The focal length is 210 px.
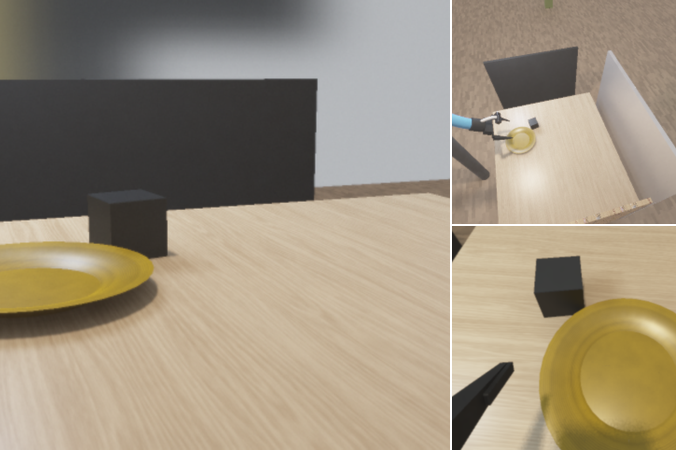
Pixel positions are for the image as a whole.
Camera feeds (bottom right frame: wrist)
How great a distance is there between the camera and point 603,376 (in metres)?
0.21

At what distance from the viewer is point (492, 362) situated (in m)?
0.24

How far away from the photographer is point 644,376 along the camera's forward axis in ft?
0.67

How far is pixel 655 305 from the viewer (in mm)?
225

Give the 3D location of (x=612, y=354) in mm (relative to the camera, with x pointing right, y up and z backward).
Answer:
(54, -17, -220)

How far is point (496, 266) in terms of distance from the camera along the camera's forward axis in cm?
30.7

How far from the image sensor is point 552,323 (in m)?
0.25

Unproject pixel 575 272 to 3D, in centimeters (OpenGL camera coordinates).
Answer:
(1.4, 7.2, -21.8)

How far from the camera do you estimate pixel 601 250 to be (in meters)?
0.30

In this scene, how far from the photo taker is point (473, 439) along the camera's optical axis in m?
0.21

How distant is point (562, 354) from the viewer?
0.724 ft
